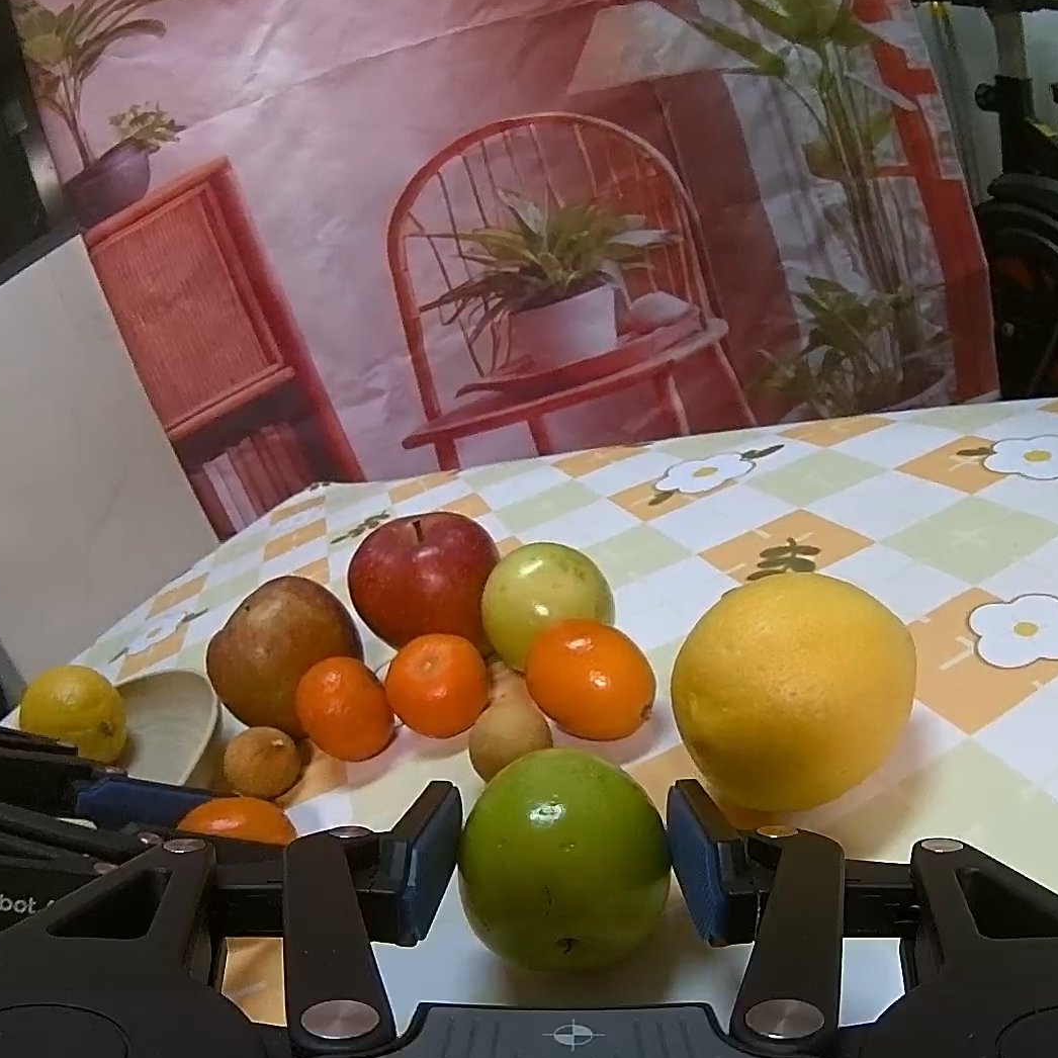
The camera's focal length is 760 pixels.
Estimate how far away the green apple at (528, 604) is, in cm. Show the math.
Real size: about 4.7 cm
Edge pixels: (485, 626), (599, 569)
Apparent size = sqrt((599 - 485)^2 + (626 - 569)^2) = 127 px
Depth = focal length * real size / apparent size = 760 * 4.7 / 127 = 28.1 cm
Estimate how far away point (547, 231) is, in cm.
90.9
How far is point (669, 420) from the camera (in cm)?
105.9
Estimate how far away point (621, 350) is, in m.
1.000
